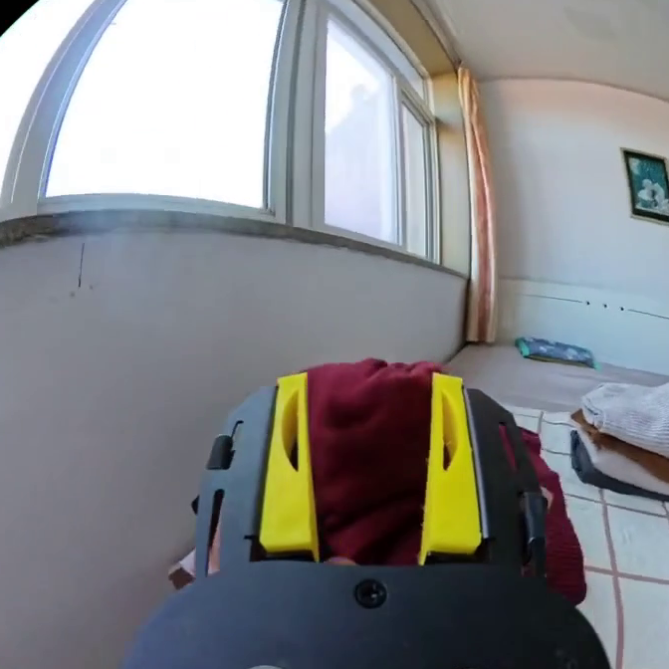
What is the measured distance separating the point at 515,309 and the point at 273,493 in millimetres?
2674

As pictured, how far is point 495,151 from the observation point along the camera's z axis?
2.008m

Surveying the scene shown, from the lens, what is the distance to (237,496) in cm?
6.7

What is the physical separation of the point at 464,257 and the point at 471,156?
865 mm

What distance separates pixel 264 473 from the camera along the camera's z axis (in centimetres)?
7.3

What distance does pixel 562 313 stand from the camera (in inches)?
75.70

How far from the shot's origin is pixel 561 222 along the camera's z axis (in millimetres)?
1833

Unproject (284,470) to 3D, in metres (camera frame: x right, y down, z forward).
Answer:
(-0.015, 0.039, 0.075)

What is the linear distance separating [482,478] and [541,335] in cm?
265.5

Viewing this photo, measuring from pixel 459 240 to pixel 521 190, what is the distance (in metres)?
0.804

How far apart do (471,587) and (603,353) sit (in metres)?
2.801

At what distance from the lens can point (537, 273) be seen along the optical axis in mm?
2035

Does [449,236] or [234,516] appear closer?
[234,516]

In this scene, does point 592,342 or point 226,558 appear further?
point 592,342

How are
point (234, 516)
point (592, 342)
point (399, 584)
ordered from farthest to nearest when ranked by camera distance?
point (592, 342), point (234, 516), point (399, 584)

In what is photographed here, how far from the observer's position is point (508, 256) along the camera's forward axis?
2.161 meters

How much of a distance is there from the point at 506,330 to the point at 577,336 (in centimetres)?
66.6

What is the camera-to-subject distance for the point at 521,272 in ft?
6.941

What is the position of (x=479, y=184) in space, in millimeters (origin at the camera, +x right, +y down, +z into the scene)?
(1137, -1269, 1949)

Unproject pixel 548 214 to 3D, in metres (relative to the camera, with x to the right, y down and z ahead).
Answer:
(1.795, -1.123, 1.890)

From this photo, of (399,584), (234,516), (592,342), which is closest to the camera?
(399,584)

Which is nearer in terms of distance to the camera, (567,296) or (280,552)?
(280,552)

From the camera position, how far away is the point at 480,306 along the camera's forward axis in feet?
7.214
